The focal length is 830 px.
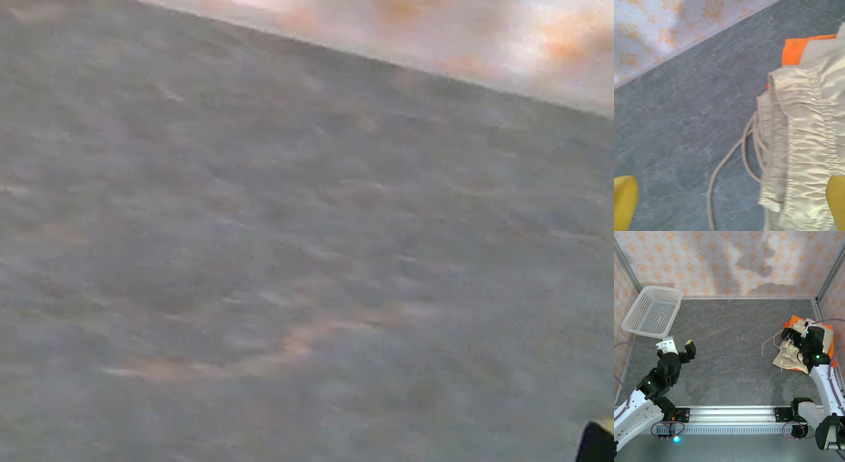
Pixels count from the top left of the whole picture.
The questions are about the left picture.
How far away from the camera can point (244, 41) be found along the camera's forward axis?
1.934 feet

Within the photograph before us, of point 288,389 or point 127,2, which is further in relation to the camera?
point 127,2

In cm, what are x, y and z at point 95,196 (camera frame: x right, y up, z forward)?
(-11.4, 1.8, 43.6)

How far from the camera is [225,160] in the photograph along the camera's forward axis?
0.494m

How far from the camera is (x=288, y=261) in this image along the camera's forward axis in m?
0.456

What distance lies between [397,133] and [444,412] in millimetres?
213

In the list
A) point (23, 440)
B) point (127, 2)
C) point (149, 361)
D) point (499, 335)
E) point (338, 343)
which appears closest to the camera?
point (23, 440)

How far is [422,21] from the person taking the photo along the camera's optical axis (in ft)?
2.167

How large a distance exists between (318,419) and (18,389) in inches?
5.42

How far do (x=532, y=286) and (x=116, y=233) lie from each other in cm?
24.5

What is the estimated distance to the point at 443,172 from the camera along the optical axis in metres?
0.560

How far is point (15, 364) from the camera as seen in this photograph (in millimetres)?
353

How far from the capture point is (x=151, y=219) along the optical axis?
44.0cm

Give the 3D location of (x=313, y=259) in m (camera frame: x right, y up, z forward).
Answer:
(0.002, -0.015, 0.464)

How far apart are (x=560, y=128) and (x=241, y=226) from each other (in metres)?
0.298

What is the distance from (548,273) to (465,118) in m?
0.140

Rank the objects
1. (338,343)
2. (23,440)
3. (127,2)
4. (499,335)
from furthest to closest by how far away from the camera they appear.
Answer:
(127,2)
(499,335)
(338,343)
(23,440)

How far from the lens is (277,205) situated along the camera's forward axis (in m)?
0.483

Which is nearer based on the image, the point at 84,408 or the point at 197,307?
the point at 84,408

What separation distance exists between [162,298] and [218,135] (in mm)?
137

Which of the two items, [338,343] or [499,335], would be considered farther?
[499,335]

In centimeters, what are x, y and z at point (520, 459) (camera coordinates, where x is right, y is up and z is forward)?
(9.8, -10.6, 42.3)

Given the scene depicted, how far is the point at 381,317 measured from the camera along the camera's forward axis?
1.485ft
